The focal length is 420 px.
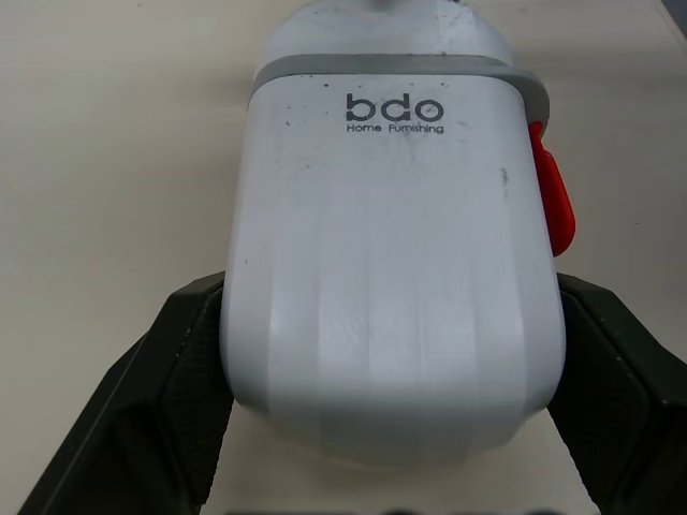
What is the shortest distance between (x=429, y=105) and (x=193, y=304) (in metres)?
0.058

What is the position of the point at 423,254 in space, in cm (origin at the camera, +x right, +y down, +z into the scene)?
(1.3, 0.0, 7.0)

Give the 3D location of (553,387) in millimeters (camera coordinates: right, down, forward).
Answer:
(33, 21, 66)

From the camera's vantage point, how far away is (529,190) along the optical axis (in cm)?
7.8

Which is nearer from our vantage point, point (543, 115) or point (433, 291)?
point (433, 291)

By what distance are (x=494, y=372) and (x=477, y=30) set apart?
7.4 centimetres

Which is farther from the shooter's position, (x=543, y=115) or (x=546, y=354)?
(x=543, y=115)

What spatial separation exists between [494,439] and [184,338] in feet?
0.167

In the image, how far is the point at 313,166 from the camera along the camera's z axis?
0.078 m

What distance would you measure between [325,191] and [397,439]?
43 mm

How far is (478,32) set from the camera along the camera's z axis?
0.300ft

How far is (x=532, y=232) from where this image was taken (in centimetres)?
7.3

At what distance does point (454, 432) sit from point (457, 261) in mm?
27

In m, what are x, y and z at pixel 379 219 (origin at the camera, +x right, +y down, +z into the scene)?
(0.006, -0.007, 0.073)

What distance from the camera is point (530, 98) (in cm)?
9.3

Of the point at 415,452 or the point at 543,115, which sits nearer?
the point at 415,452

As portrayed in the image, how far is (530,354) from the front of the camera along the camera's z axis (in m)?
0.064

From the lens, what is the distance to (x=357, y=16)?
0.301 feet

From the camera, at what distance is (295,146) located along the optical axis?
8.0 centimetres

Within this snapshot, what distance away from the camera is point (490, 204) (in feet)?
0.240
